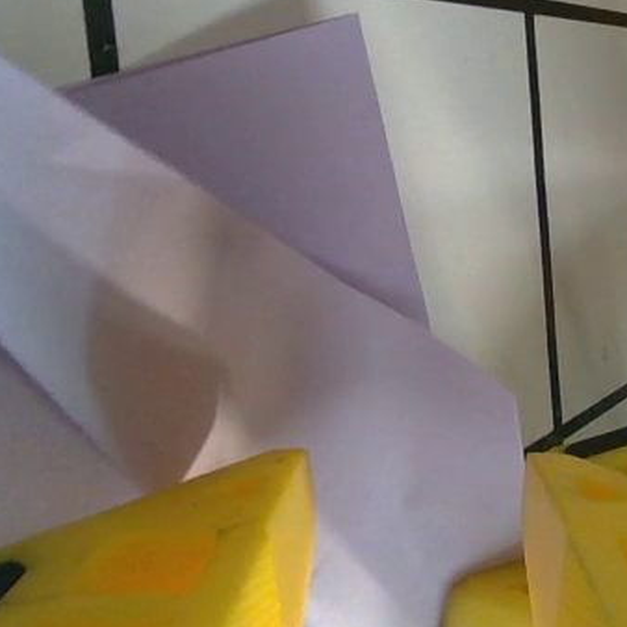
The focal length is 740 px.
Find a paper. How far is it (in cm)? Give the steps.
Position in the image: (199, 347)
Edge pixels: (87, 432), (274, 240)
Apparent span = sqrt((274 - 87)^2 + (432 - 240)^2) = 268 px
Actual span ≈ 3.7 cm
Distance from the camera = focal length * actual span / apparent span = 740 * 3.7 / 268 = 10.2 cm
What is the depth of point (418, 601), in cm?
12.8
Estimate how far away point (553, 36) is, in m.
0.17
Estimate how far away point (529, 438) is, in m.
0.17
